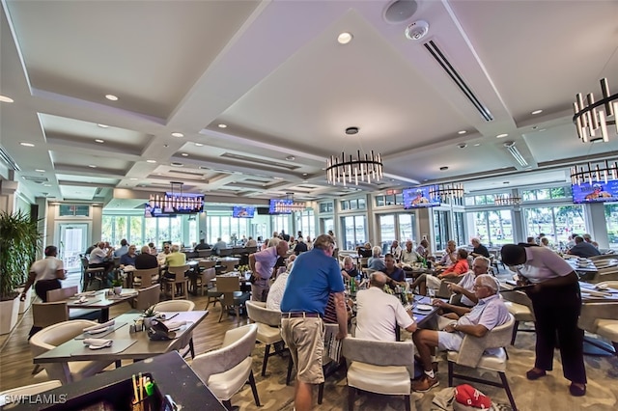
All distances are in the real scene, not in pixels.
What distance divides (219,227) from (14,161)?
41.7ft

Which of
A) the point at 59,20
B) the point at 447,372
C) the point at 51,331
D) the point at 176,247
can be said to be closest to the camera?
the point at 59,20

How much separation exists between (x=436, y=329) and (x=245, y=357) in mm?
2558

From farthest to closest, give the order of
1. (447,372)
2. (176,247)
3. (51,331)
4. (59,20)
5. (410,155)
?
(176,247) > (410,155) > (447,372) > (51,331) > (59,20)

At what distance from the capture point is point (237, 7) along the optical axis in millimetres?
2129

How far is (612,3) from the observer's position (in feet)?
7.42

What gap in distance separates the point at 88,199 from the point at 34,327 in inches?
418

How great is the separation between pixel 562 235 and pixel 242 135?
1426cm

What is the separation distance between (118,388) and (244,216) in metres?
13.7

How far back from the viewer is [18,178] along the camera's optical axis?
681cm

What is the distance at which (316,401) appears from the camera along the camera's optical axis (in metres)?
2.72

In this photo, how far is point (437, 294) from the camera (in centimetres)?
504

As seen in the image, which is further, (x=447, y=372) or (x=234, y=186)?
(x=234, y=186)

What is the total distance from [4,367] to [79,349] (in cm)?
277

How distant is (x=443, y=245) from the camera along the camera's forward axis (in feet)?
41.7

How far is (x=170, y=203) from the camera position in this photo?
9.55 m

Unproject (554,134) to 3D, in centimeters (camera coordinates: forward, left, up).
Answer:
(554, -492, 142)

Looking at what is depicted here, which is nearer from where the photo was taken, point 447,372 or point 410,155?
point 447,372

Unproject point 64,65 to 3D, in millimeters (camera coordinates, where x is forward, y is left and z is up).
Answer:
(2818, 2492, 1430)

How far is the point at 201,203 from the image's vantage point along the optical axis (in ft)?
33.0

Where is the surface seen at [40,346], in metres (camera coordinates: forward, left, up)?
(2.42, 2.35, -1.24)

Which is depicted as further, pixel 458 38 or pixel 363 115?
pixel 363 115

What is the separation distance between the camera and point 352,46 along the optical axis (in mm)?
2701
